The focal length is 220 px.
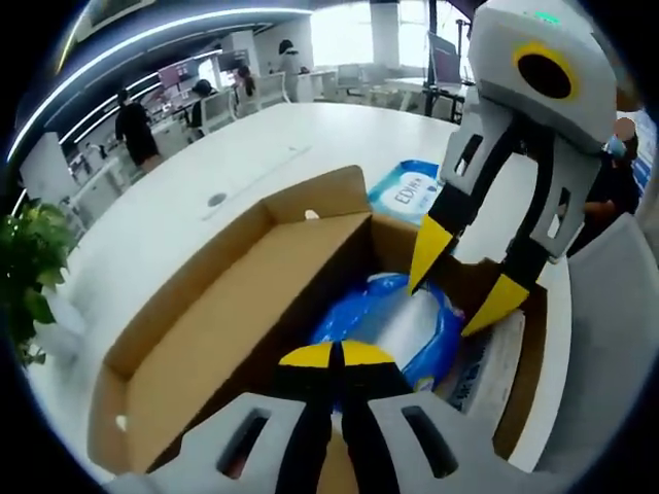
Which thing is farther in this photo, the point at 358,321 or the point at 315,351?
the point at 358,321

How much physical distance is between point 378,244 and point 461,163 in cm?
9.0

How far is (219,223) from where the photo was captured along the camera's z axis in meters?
0.305

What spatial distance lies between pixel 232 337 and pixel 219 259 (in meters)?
0.136

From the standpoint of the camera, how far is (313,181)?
0.192 meters

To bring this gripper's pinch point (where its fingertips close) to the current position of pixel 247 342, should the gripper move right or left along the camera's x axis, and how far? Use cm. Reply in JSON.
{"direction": "left", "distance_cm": 4.6}

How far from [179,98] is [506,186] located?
3518mm

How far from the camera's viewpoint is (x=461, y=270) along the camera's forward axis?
138 millimetres

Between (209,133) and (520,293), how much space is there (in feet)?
8.907

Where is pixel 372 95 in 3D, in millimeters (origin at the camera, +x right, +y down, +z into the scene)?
(409, -1783, 2121)

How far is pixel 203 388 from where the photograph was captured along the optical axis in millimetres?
83

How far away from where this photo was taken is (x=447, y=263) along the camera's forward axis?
5.63 inches

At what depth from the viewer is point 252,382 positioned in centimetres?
10.2

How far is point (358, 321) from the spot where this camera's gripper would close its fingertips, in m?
0.017

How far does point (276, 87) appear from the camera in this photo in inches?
90.99

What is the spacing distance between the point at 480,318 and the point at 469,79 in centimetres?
195.2

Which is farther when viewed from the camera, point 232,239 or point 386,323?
point 232,239

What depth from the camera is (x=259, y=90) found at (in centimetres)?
215.4

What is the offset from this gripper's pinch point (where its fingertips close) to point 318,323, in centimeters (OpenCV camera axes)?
(-1.0, 0.3, 1.5)

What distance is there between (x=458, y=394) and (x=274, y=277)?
0.159m

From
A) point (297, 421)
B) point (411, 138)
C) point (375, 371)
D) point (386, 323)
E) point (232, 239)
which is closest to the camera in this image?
point (297, 421)

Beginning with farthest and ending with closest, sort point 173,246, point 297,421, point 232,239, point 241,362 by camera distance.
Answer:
point 173,246 → point 232,239 → point 241,362 → point 297,421

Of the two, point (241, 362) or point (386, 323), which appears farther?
point (386, 323)

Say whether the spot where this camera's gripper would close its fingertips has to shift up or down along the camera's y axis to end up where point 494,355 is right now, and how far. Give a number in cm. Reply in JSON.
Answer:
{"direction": "down", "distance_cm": 2.1}

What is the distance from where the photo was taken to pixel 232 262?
0.233 metres

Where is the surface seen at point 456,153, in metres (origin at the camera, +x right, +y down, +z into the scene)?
(0.066, -0.050, 0.100)

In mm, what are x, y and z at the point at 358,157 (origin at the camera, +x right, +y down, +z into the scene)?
(42, -173, 408)
